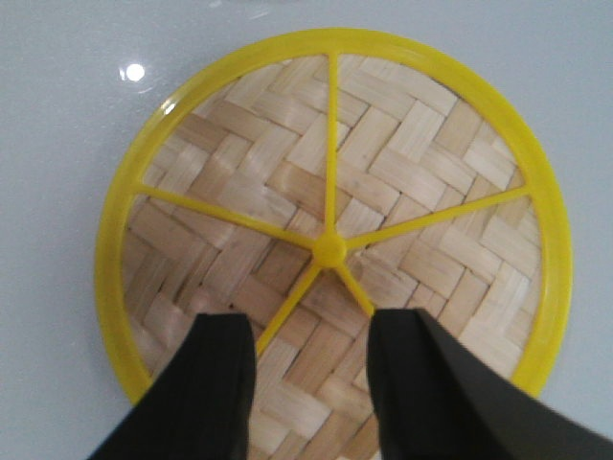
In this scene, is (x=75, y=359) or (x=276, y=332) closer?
(x=276, y=332)

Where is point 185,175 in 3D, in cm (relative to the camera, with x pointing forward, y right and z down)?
(21.7, -5.4, -2.0)

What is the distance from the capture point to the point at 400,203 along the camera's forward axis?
0.670 ft

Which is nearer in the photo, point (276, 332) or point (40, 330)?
point (276, 332)

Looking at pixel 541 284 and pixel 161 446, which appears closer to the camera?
pixel 161 446

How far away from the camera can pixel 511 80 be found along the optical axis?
24.7cm

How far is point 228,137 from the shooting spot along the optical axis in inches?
8.58

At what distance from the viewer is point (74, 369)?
234 millimetres

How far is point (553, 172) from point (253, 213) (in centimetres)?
13.9

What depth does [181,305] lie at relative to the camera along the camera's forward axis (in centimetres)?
20.7

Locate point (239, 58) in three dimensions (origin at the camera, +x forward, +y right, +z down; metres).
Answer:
(0.231, -0.031, -0.078)

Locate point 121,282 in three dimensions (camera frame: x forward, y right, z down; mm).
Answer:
(218, -84, 29)

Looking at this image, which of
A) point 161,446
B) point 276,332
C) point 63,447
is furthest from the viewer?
point 63,447

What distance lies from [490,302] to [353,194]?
76 millimetres

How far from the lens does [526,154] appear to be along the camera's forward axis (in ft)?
0.720

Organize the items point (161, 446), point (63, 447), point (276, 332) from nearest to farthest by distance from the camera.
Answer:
point (161, 446) → point (276, 332) → point (63, 447)

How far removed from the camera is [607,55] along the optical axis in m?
0.248

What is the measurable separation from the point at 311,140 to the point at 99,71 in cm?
12.8

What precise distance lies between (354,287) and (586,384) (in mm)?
128

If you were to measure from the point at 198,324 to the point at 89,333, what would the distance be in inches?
6.30

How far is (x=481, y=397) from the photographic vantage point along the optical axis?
7.7 centimetres

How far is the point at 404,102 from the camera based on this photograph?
8.61 inches

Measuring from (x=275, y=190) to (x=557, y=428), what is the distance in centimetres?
15.2
